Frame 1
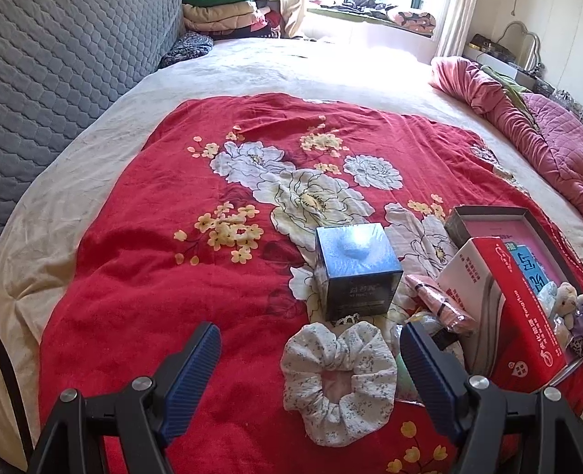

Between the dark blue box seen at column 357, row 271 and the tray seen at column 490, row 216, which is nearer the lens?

the dark blue box

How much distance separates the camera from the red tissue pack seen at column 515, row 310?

7.8 inches

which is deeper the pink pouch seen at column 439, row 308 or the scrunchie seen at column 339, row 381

the pink pouch

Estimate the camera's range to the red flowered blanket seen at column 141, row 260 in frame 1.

12.2 inches

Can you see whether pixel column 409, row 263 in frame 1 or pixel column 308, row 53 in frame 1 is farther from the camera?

pixel column 308, row 53 in frame 1

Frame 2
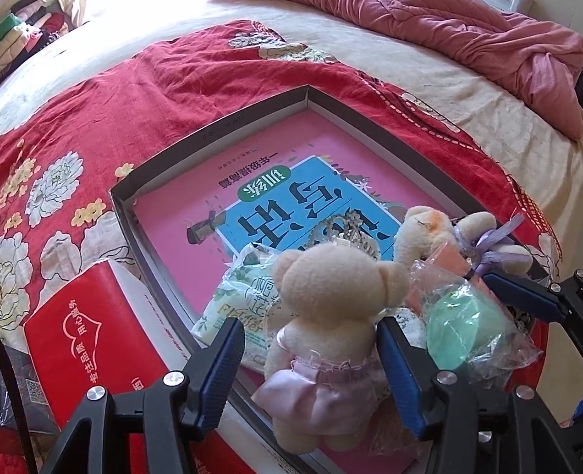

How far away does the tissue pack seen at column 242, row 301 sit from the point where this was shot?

6.0 inches

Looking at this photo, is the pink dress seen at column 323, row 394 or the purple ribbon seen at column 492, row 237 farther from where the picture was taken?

the purple ribbon

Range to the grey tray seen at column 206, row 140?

9.5 inches

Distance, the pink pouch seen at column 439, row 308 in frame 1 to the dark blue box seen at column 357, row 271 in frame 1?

3.7 inches

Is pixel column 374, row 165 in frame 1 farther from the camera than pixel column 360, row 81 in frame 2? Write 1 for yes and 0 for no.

1

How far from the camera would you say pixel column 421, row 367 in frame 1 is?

3.4 inches

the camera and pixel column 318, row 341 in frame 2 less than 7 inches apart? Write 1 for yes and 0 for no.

1

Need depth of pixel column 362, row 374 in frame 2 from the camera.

4.3 inches

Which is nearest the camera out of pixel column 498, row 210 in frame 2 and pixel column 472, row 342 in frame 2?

pixel column 472, row 342 in frame 2

